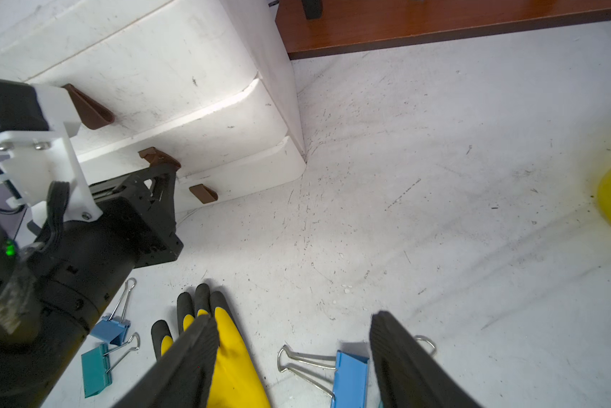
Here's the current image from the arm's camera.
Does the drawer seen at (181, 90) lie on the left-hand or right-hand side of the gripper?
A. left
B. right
A
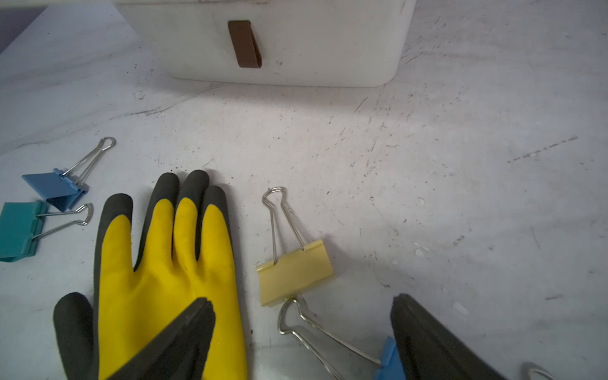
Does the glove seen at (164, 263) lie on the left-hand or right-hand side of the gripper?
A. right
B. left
B
